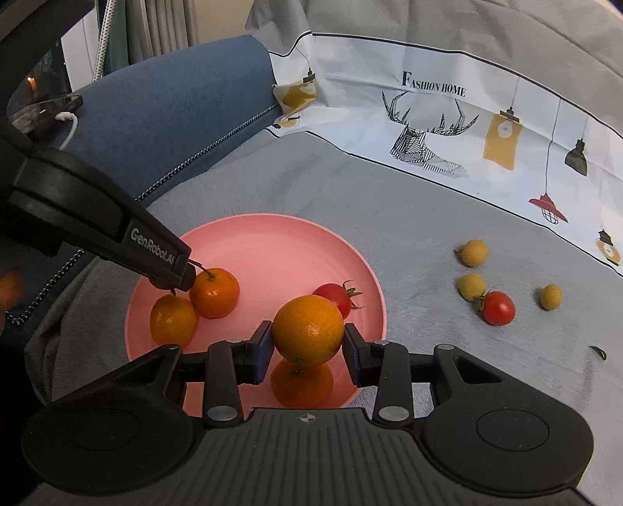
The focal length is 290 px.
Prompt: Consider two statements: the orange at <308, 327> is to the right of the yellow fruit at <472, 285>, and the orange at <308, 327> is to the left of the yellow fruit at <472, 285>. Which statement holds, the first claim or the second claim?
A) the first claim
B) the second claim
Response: B)

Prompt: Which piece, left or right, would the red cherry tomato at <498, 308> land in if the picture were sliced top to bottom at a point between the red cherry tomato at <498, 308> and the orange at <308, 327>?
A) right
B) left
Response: A)

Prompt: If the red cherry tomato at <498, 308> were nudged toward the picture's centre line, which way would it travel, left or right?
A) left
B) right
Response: A)

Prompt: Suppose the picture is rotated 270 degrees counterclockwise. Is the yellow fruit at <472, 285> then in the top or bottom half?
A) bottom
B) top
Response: A)

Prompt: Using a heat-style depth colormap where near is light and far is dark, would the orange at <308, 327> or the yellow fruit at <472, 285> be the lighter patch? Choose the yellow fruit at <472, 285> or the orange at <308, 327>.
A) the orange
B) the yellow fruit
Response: A)

